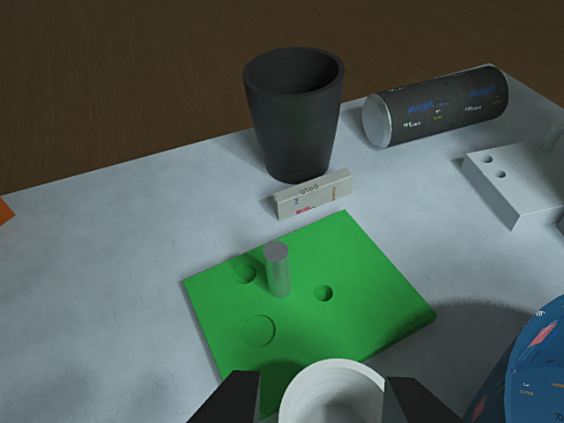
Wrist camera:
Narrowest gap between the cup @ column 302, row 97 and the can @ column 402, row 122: 0.039 m
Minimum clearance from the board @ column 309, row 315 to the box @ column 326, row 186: 0.019 m
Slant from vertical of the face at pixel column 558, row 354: 4 deg
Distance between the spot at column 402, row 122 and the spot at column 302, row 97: 0.116 m
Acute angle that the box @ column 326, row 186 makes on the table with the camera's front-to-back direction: 69 deg
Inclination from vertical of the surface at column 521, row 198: 90 deg
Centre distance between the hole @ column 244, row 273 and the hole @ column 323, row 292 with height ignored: 0.060 m
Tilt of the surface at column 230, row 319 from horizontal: 0 deg
